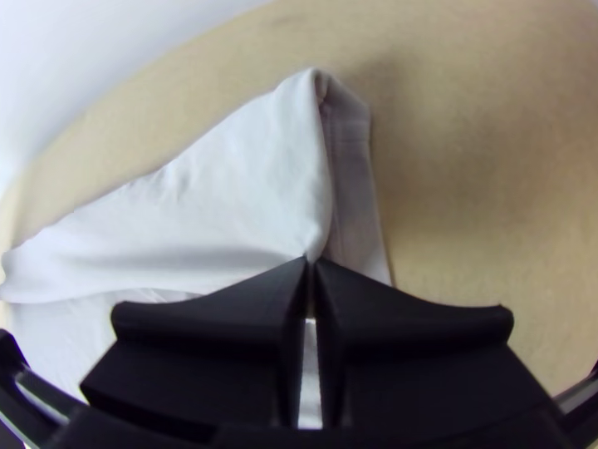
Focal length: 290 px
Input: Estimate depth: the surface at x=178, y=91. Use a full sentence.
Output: The photo places the surface at x=178, y=91 at a depth of 20.7 cm.
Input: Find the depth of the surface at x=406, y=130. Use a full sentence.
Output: The surface at x=406, y=130 appears at a camera distance of 13.5 cm.
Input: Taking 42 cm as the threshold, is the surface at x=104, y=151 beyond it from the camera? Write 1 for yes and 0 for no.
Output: 0
